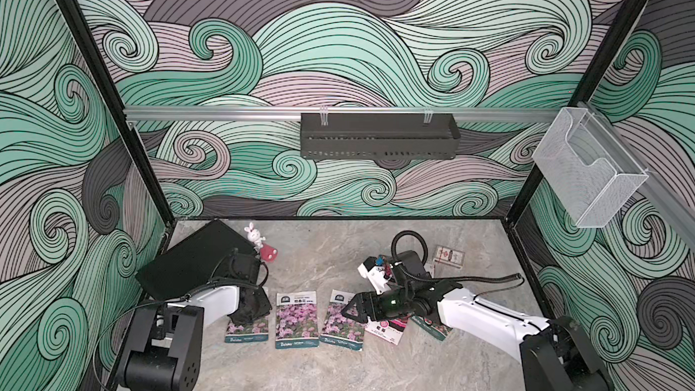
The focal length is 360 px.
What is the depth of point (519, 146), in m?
1.067
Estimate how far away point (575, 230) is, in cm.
97.4
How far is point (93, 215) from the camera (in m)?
0.879
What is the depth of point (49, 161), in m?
0.737
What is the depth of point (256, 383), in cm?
87.7
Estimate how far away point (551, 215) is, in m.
1.071
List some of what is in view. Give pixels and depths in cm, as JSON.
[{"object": "mixed daisy flower seed packet", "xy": [437, 331], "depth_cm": 95.8}, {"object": "white rabbit figurine", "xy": [254, 235], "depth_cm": 108.8}, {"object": "pink mushroom toy", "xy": [269, 253], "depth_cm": 111.7}]
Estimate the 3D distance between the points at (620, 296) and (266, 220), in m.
0.992
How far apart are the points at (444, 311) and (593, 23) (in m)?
0.757
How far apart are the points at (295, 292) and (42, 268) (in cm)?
58.7
